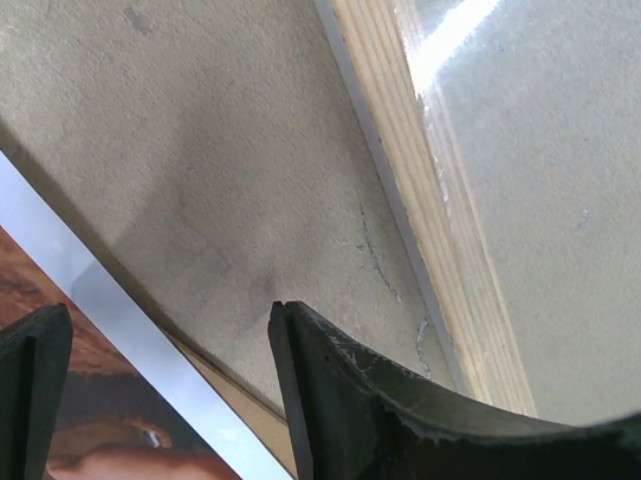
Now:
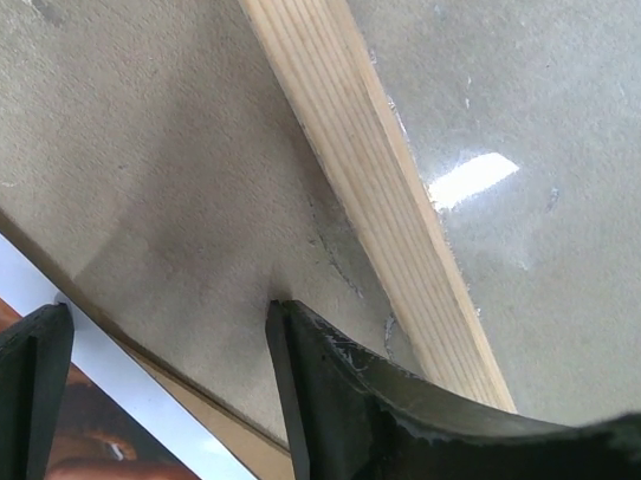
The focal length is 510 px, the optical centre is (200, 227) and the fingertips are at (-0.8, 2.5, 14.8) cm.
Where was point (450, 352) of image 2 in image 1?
[488, 354]
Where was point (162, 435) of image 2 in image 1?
[199, 425]
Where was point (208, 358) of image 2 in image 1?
[250, 352]
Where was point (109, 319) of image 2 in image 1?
[161, 311]
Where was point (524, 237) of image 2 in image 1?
[553, 252]
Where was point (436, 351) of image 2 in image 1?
[475, 352]
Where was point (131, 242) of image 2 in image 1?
[190, 239]
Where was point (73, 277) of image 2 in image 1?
[131, 269]
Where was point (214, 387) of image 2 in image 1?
[253, 379]
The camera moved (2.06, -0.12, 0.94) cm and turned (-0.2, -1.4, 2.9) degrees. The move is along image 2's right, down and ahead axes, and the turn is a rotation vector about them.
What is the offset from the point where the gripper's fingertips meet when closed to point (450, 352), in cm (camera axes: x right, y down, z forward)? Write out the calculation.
Match in image 1: (488, 354)
Lens distortion: small
Without the rotation = (488, 354) rotated by (0.2, 1.4, -2.9) degrees = (511, 339)
Parallax in x = 511 − 450 = 61 px
Pixels from centre = 511 − 200 = 311 px
Depth = (focal length × move right − pixels from centre × move ahead) ÷ parallax = (510 × 2.06 − 311 × 0.94) ÷ 61 = (1050.6 − 292.34) ÷ 61 = 758.26 ÷ 61 = 12.4 cm
Right of the camera = (x − centre x) × depth ÷ focal length = (450 − 200) × 12.4 ÷ 510 = 6.1 cm
Down from the camera = (y − centre y) × depth ÷ focal length = (352 − 227) × 12.4 ÷ 510 = 3.0 cm
From the fingertips = (right, down, depth) − fingertips = (6.1, 3.0, 12.4) − (-0.8, 2.5, 14.8) = (6.9, 0.5, -2.4) cm
Would the fingertips close on that exact spot? no
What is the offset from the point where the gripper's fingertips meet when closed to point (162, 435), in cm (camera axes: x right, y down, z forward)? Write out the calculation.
Match in image 1: (199, 425)
Lens distortion: small
Without the rotation = (199, 425) rotated by (0.2, 1.4, -2.9) degrees = (221, 423)
Parallax in x = 221 − 162 = 59 px
Pixels from centre = 221 − 200 = 21 px
Depth = (focal length × move right − pixels from centre × move ahead) ÷ parallax = (510 × 2.06 − 21 × 0.94) ÷ 59 = (1050.6 − 19.74) ÷ 59 = 1030.86 ÷ 59 = 17.5 cm
Right of the camera = (x − centre x) × depth ÷ focal length = (162 − 200) × 17.5 ÷ 510 = -1.3 cm
Down from the camera = (y − centre y) × depth ÷ focal length = (435 − 227) × 17.5 ÷ 510 = 7.1 cm
From the fingertips = (right, down, depth) − fingertips = (-1.3, 7.1, 17.5) − (-0.8, 2.5, 14.8) = (-0.5, 4.6, 2.7) cm
Would the fingertips close on that exact spot? no
